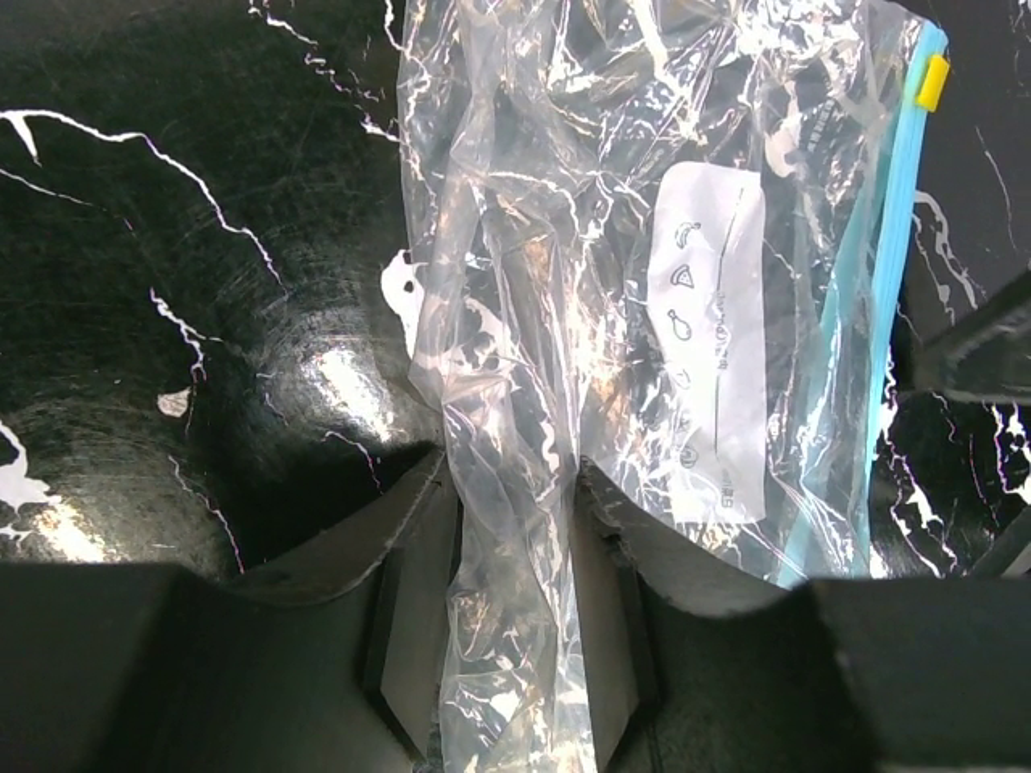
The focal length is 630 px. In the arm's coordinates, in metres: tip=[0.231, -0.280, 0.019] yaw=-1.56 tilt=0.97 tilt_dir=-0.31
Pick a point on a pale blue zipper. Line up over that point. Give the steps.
Pale blue zipper: pixel (899, 192)
Going straight down, the gripper lands at: (494, 470)
Gap right in the picture ≈ 0.151 m
Gap up in the picture ≈ 0.093 m
Picture right, in the arm's axes = (cos(yaw), sin(yaw)) = (cos(-1.56), sin(-1.56)) = (0.011, -1.000)
Picture up, in the arm's axes = (-sin(yaw), cos(yaw)) = (1.000, 0.011)
Move = gap right × picture right + gap up × picture up = 0.151 × (0.011, -1.000) + 0.093 × (1.000, 0.011) = (0.095, -0.150) m
Target = tip + move = (0.231, -0.280) + (0.095, -0.150) = (0.326, -0.430) m
Length of the move = √(0.095² + (-0.150)²) = 0.178 m
Already lined up (within 0.02 m)? 0.178 ≥ 0.02, so no
